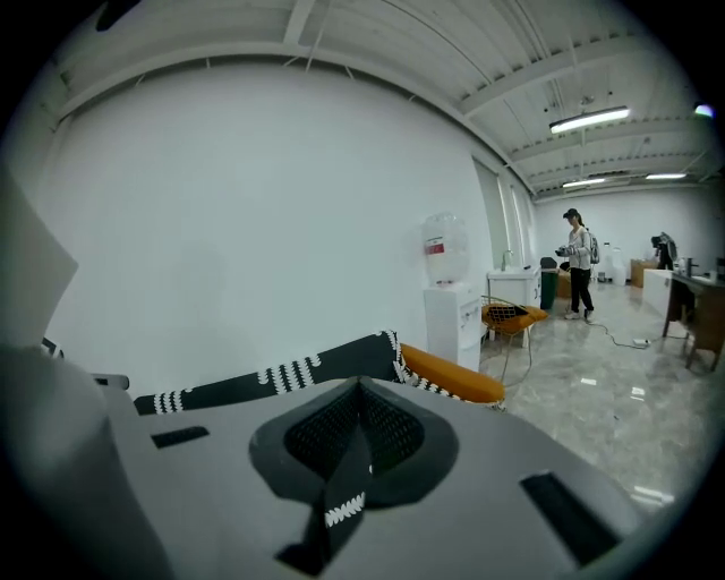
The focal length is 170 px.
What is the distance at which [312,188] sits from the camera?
2.582ft

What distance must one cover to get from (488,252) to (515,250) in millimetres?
1340

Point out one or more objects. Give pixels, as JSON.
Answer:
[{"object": "person", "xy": [577, 259]}]

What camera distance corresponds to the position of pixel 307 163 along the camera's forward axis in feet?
2.501

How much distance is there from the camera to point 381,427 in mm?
80

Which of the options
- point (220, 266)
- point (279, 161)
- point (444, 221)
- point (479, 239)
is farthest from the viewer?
point (479, 239)

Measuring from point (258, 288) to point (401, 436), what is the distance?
2.655 feet

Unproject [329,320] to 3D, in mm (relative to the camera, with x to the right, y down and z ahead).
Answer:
(-170, 134, 871)

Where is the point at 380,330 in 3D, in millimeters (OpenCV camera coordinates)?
(109, 219, 1020)

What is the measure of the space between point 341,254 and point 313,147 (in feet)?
2.103

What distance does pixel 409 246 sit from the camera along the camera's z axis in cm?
110.0

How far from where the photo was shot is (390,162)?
100.5 centimetres

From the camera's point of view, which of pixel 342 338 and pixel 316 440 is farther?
pixel 342 338

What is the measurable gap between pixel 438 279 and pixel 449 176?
1.075m

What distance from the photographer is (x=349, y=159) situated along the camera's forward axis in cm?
86.9

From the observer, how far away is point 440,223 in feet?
3.270

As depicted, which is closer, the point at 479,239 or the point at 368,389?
the point at 368,389

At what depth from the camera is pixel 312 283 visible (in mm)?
821
